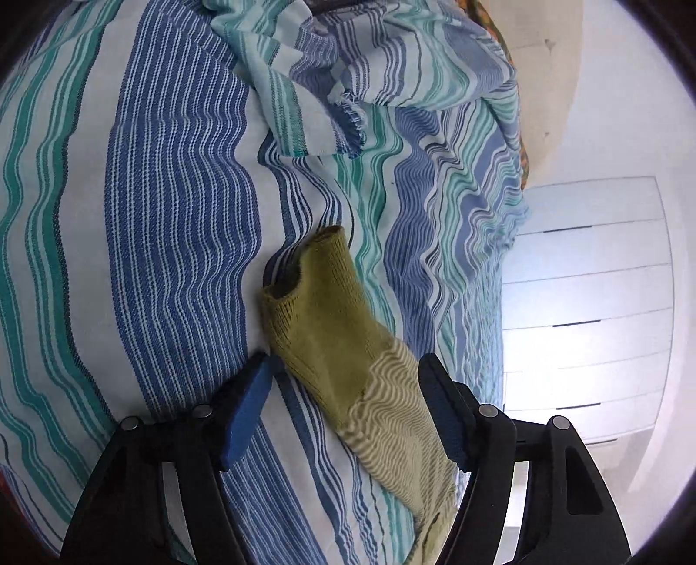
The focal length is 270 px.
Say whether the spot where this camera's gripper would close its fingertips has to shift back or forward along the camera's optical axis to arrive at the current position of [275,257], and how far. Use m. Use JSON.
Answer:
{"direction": "back", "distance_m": 0.029}

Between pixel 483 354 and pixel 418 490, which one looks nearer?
pixel 418 490

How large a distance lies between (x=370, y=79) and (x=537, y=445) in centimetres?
17.9

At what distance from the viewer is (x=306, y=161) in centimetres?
11.8

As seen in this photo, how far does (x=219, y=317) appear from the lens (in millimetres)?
81

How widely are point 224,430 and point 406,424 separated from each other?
184 mm

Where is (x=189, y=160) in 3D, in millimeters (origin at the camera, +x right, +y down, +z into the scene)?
(-48, -40, 67)

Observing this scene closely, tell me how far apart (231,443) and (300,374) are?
5.0 centimetres

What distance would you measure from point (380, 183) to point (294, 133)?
10.5 cm

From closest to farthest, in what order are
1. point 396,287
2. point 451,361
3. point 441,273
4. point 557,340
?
1. point 396,287
2. point 441,273
3. point 451,361
4. point 557,340

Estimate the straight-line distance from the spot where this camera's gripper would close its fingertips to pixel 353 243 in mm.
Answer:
67

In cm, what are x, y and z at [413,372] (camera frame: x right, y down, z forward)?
(5.2, 6.5, 19.4)

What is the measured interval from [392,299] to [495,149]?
32.6cm

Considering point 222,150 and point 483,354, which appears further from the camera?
point 483,354

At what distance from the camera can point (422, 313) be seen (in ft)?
0.787

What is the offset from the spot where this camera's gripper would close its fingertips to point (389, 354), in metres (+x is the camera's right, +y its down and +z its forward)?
(0.029, 0.007, 0.035)

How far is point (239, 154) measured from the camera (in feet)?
0.276

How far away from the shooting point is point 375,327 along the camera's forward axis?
152 millimetres

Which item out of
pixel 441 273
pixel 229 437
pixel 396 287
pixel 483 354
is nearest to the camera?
pixel 229 437

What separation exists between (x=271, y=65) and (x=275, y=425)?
15.4 centimetres

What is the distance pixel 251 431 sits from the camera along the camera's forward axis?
0.075 meters

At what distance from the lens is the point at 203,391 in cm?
7.4

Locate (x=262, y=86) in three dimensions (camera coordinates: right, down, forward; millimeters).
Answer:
(-33, -82, 83)

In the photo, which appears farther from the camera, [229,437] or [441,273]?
[441,273]

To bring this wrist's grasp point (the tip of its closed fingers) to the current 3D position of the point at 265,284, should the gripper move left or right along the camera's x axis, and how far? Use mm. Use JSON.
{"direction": "left", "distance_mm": 30}

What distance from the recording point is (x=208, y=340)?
0.253 ft

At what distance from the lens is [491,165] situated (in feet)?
1.155
